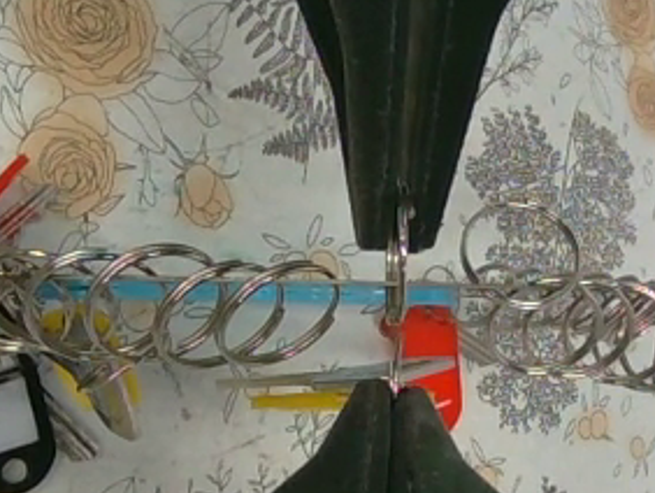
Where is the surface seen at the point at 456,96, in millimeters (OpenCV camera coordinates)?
(19, -22, 132)

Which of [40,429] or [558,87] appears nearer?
[40,429]

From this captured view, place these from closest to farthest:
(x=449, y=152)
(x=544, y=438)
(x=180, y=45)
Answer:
(x=449, y=152), (x=180, y=45), (x=544, y=438)

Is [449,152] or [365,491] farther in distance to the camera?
[449,152]

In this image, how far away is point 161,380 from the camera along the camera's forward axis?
0.253m

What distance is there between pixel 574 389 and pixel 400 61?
23.5 cm

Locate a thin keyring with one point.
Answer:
[400, 263]

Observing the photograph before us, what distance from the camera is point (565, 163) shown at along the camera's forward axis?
348 mm

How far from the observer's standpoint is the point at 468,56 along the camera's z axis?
5.02 inches

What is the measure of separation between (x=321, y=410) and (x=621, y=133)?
0.593 feet

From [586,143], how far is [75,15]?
7.85 inches

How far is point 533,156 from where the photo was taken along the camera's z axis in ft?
1.114

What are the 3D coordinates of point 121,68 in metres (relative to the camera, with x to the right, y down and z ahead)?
(-0.057, -0.049, 0.260)

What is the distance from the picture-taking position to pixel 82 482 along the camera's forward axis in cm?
23.8

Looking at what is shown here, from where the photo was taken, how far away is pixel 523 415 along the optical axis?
318 millimetres

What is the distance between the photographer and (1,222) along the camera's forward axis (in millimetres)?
235

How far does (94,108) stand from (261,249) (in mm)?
62

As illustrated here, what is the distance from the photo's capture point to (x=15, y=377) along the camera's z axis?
21.7 centimetres
